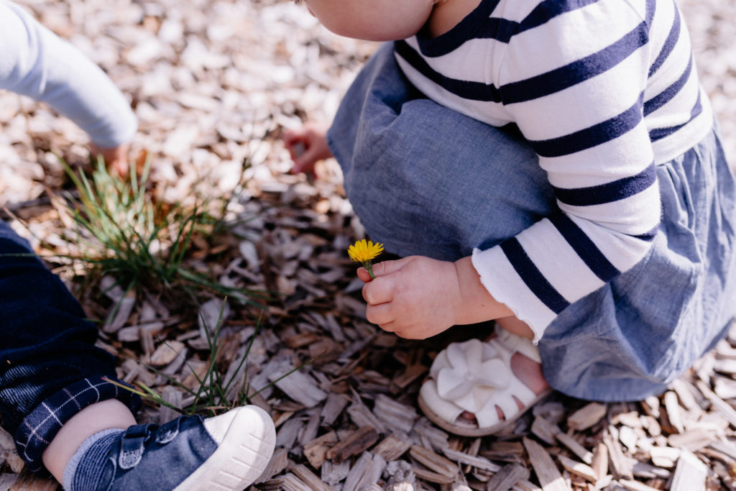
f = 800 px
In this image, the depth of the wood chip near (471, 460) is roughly 59.9 cm.
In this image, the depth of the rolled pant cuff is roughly 52.4 cm.
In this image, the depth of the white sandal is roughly 62.2 cm.
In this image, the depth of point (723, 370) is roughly 68.1 cm.
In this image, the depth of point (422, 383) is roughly 64.6 cm.
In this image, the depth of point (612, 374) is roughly 62.5 cm.
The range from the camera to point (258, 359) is 63.9 cm.
